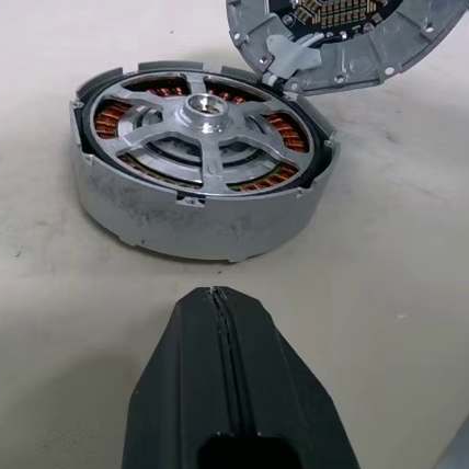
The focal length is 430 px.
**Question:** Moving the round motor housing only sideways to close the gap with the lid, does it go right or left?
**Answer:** right

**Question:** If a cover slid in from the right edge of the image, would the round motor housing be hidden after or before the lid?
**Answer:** after

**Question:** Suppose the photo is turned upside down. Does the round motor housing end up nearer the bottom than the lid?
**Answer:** no

